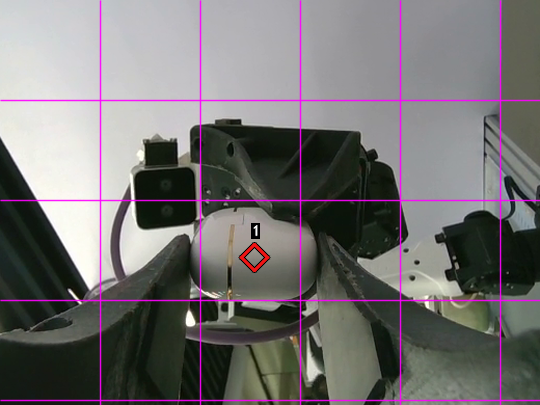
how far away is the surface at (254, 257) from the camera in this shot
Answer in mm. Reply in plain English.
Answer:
About 135 millimetres from the camera.
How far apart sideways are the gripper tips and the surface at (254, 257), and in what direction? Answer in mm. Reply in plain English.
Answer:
1 millimetre left.
